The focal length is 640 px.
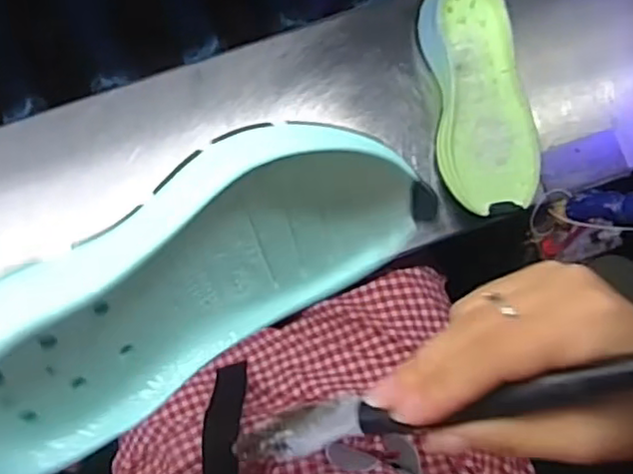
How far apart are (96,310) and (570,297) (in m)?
0.164

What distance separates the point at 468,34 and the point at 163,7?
30.7 cm

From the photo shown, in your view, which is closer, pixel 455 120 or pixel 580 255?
pixel 455 120

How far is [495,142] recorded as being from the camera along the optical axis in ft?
1.967

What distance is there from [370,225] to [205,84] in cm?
37.1

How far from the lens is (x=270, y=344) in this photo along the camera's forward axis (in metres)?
0.630

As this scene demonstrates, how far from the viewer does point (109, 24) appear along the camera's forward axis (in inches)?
26.14

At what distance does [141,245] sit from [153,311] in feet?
0.098

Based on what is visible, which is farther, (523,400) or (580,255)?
(580,255)

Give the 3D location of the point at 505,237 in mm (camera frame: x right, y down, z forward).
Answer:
(206, 0, 712)

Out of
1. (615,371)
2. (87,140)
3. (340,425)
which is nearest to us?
(615,371)

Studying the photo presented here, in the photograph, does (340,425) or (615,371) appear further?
(340,425)

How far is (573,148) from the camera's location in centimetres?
62.8

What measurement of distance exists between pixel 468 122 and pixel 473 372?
0.420 metres

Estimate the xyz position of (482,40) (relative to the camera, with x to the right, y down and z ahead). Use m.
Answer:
(0.154, -0.182, 0.614)

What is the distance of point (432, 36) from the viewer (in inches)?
23.94

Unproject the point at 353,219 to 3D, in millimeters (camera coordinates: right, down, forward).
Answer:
(16, -8, 277)

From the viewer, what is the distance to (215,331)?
0.262 metres

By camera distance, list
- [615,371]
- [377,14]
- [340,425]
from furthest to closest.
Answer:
[377,14] → [340,425] → [615,371]

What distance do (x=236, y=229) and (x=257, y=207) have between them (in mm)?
12

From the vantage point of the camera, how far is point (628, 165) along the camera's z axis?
62.9 cm

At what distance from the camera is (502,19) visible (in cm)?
60.9

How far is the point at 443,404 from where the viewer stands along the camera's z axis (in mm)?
223
